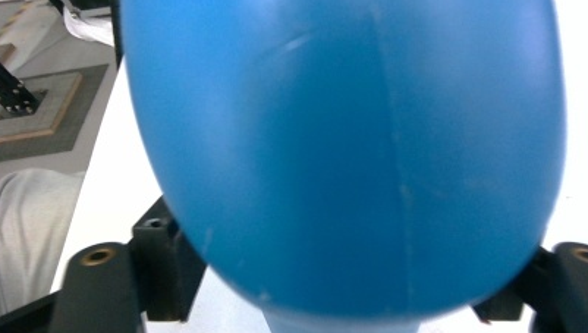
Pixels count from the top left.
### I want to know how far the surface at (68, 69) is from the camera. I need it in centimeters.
The surface at (68, 69) sits about 162.8 cm away.

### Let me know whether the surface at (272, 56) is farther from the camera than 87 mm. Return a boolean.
False

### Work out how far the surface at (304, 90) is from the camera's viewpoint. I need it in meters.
0.049 m from the camera.

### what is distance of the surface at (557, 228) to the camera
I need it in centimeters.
18.0 cm.

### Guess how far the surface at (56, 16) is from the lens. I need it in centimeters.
Roughly 207.8 cm.

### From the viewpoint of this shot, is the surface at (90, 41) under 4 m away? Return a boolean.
True

